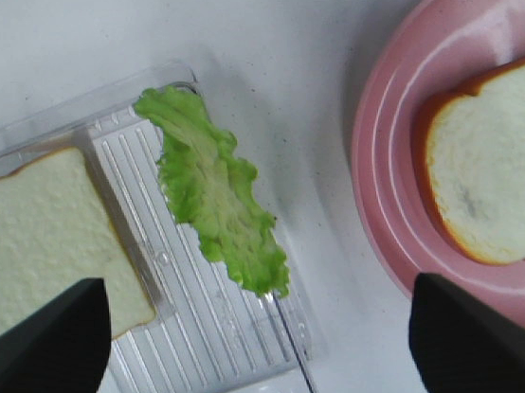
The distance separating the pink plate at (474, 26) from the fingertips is 8.0in.
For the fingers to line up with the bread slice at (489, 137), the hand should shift 4.6in right.
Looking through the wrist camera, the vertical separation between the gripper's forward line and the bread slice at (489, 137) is 0.4in up.
